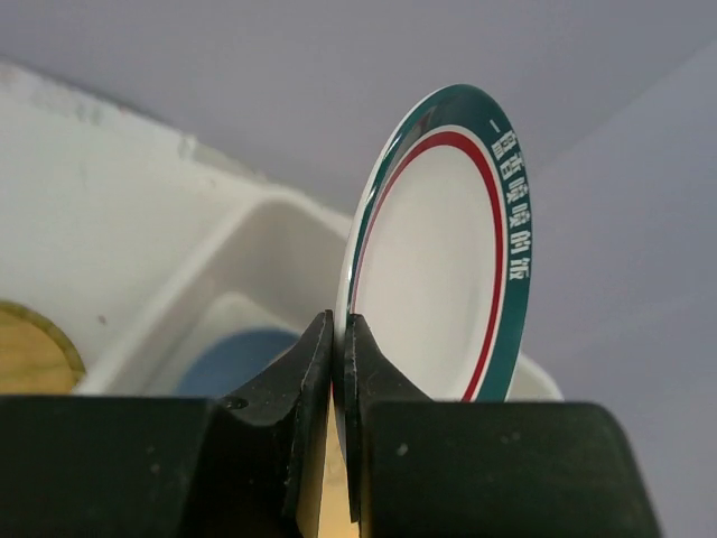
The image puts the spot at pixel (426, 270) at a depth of 21.4 cm.
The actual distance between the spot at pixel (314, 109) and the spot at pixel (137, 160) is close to 21.4 cm.
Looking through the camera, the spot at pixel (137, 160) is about 50.4 cm away.
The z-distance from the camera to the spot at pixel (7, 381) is 33.7 cm.
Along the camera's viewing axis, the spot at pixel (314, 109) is 51.8 cm out.
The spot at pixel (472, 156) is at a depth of 21.5 cm.
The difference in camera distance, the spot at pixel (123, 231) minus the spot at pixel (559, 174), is -12.2 cm.
